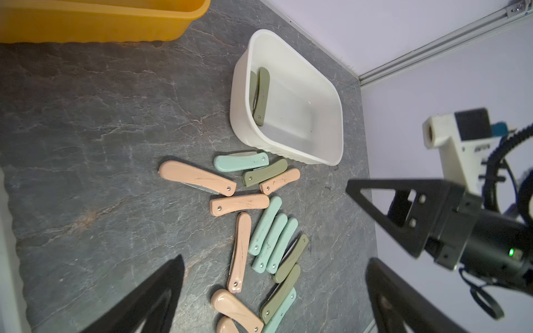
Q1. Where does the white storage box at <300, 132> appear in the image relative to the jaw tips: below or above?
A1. Above.

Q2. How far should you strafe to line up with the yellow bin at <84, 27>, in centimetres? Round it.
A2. Left 16 centimetres.

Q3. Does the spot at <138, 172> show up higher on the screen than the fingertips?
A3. Yes.

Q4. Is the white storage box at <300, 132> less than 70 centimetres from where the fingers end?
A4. Yes.

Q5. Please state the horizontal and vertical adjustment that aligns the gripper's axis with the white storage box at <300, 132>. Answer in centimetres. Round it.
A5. Right 7 centimetres, then down 4 centimetres.

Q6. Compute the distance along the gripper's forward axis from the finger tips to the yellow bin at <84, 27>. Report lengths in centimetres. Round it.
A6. 13 centimetres.

